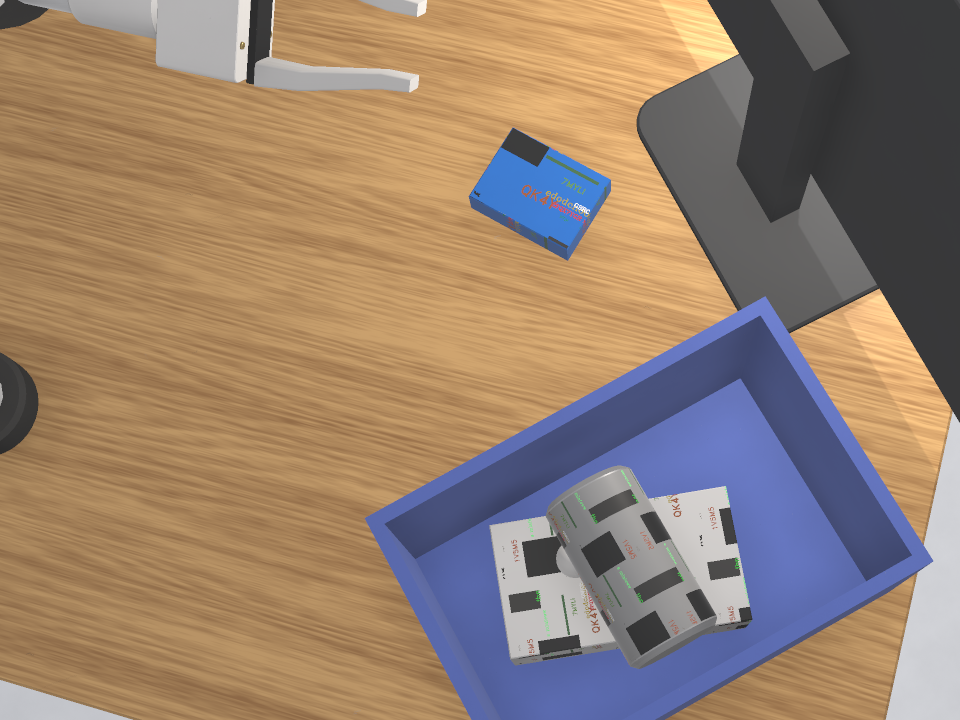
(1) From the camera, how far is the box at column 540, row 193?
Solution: ~1223 millimetres
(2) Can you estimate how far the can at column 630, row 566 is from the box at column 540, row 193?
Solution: ~334 millimetres
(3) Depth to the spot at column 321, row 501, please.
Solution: ~1202 millimetres
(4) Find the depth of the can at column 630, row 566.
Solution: ~1022 millimetres
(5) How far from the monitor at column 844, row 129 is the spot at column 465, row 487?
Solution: ~344 millimetres
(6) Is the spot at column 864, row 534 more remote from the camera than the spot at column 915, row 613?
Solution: No
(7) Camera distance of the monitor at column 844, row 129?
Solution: ~1041 millimetres
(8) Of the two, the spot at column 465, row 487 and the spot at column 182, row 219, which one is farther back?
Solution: The spot at column 182, row 219
